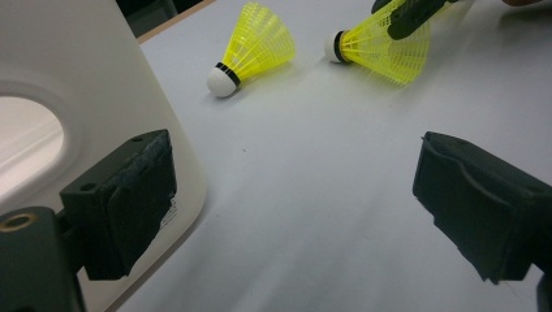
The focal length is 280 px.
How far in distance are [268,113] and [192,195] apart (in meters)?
0.103

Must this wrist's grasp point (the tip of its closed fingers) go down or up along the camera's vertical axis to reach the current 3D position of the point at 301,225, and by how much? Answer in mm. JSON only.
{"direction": "down", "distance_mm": 36}

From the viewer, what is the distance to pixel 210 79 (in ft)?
0.815

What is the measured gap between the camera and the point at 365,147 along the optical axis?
185 mm

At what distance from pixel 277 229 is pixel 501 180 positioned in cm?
11.0

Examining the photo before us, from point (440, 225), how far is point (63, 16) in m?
0.137

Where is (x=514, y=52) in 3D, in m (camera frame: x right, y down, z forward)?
(0.189, -0.082, 0.222)

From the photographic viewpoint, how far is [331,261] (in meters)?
0.139

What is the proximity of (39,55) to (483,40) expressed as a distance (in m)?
0.304

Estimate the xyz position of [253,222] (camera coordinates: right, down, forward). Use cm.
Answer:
(-1.3, 3.8, 16.2)

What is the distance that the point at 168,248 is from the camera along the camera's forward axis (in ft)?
0.528

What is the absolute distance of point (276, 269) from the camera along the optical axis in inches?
5.56

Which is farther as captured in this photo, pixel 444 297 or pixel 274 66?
pixel 274 66

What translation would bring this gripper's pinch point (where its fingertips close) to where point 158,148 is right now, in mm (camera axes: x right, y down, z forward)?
(-46, -4, -24)

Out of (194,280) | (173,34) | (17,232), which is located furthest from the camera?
(173,34)

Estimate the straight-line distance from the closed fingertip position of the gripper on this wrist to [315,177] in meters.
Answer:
0.067

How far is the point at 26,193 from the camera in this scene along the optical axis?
9.3cm

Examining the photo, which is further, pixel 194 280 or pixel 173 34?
pixel 173 34

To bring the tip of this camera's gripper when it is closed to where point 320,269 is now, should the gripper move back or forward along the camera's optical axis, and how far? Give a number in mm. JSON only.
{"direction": "forward", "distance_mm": 25}

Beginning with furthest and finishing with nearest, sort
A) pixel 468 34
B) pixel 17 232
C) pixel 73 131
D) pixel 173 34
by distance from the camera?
pixel 173 34
pixel 468 34
pixel 73 131
pixel 17 232

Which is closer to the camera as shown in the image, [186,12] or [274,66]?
[274,66]

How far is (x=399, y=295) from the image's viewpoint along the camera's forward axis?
0.123 m

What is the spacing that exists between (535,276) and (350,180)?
0.294 feet

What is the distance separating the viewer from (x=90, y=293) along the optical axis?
114 mm

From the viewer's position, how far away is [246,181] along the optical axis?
0.607 ft

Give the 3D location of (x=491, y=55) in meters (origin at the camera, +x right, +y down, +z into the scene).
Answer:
(0.174, -0.082, 0.226)
